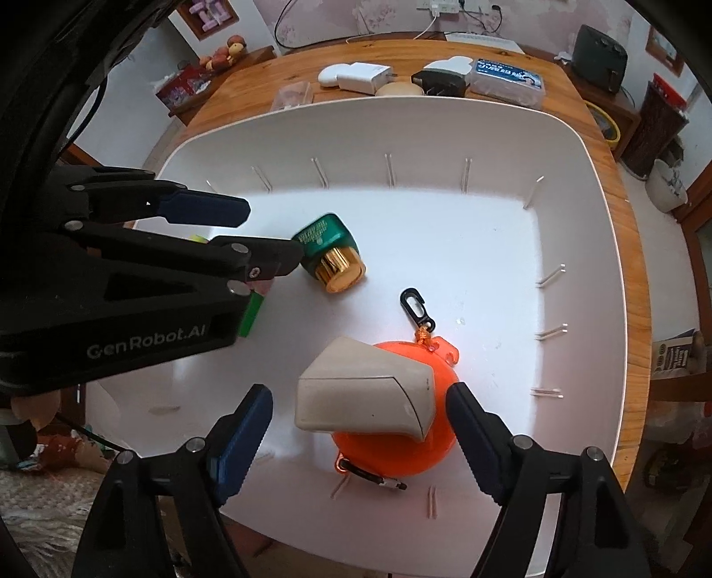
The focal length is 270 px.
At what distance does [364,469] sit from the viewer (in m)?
0.124

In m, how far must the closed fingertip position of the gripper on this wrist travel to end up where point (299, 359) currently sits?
0.074

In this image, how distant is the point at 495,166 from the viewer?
0.158 meters

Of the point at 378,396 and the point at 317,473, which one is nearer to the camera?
the point at 378,396

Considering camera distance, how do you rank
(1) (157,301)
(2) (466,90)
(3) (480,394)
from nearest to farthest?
(1) (157,301), (3) (480,394), (2) (466,90)

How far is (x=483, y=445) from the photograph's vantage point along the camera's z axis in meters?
0.075

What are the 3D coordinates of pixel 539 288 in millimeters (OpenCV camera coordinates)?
(125, -18, 162)

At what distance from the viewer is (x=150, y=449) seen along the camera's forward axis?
12.3cm

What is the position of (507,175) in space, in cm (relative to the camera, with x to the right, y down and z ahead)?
(10.7, -10.1, 16.1)

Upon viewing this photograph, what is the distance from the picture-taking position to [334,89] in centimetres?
26.5

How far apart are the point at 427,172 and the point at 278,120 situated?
0.116m

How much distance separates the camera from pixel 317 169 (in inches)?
7.83

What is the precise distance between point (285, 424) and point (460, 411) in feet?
0.430

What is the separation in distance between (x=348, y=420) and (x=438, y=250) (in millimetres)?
134

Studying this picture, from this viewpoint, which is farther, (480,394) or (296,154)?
(296,154)

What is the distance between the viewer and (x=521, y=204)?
0.178 meters

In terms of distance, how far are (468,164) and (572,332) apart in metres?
0.131

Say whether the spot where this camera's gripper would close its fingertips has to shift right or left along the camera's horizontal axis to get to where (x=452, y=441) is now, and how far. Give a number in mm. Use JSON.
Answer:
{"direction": "right", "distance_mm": 45}

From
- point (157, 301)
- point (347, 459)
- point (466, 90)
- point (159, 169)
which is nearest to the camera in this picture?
point (157, 301)

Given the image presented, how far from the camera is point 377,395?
0.106 meters

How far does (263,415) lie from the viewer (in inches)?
3.89

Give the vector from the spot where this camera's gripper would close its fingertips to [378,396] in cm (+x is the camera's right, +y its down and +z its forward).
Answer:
(0.6, -0.4, -2.3)

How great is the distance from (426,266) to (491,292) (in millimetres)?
49

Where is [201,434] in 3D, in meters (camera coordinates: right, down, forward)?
(-0.127, 0.096, 0.178)

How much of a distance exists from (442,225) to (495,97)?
0.208 metres

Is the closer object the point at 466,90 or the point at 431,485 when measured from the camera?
the point at 431,485

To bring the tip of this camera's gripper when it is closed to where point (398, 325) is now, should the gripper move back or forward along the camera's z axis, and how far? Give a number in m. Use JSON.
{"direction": "forward", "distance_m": 0.050}
